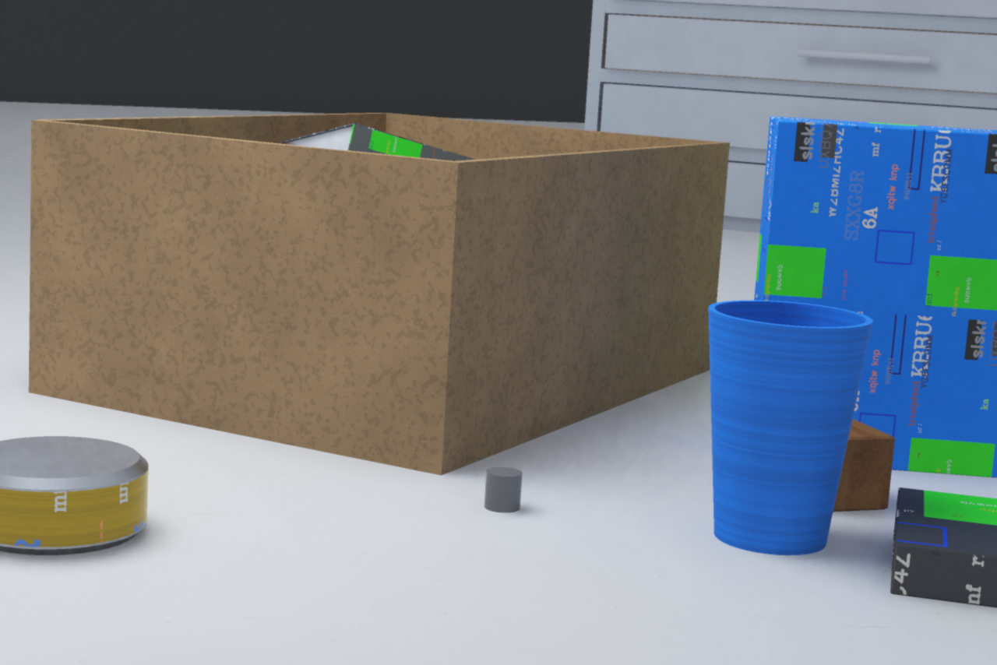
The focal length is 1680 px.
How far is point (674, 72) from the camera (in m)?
2.247
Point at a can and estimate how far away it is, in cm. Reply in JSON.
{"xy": [70, 494], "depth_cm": 73.3}
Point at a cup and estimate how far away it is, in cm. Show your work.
Pixel: (780, 419)
Endpoints: (790, 302), (790, 554)
Size in pixels = 554 - 302 = 252 px
True size ≈ 12.9 cm
Distance from the camera = focal length × true size / size in pixels = 1680 × 12.9 / 252 = 86.0 cm
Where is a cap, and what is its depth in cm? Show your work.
Pixel: (503, 490)
Endpoints: (501, 512), (504, 467)
Size in pixels = √((504 - 501)² + (512 - 467)²) = 45 px
True size ≈ 2.3 cm
Distance from the camera = focal length × true size / size in pixels = 1680 × 2.3 / 45 = 85.9 cm
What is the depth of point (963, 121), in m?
2.116
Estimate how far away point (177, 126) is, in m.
1.132
